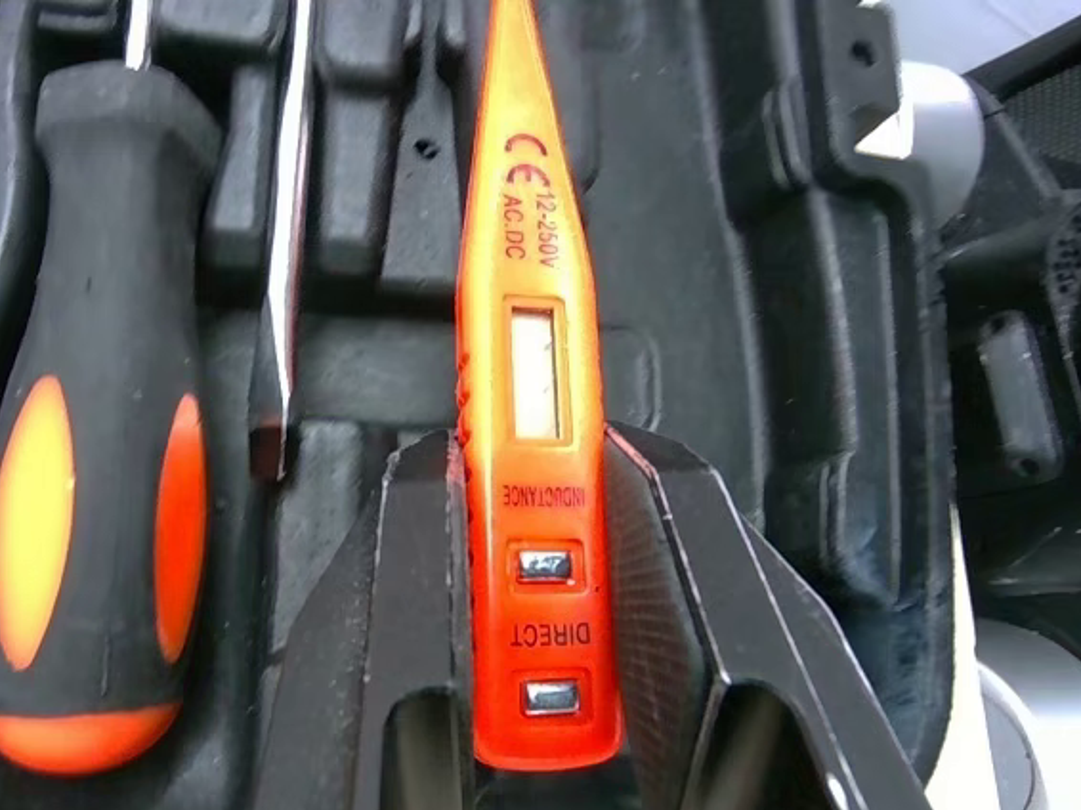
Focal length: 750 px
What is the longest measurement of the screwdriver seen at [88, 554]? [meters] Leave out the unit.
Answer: 0.089
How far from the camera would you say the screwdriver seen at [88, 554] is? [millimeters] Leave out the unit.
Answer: 83
